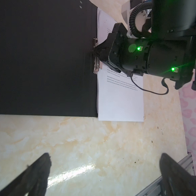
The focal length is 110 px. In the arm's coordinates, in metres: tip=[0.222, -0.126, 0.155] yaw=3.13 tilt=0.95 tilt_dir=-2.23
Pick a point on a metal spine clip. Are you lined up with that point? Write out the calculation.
Metal spine clip: at (96, 64)
Where the gripper would land if lowered vertically: (49, 141)
Error right in the picture ≈ 0.094 m
Error up in the picture ≈ 0.171 m
Picture right, in the arm's axes = (cos(yaw), sin(yaw)) = (cos(3.13), sin(3.13)) = (-1.000, 0.012)
Picture up, in the arm's axes = (-sin(yaw), cos(yaw)) = (-0.012, -1.000)
Move = error right * picture right + error up * picture up = 0.094 * (-1.000, 0.012) + 0.171 * (-0.012, -1.000) = (-0.096, -0.170) m
New position = tip + move = (0.222, -0.126) + (-0.096, -0.170) = (0.126, -0.296) m
Length of the move = sqrt((-0.096)^2 + (-0.170)^2) = 0.195 m
Lined up (within 0.02 m)? 0.195 >= 0.02, so no
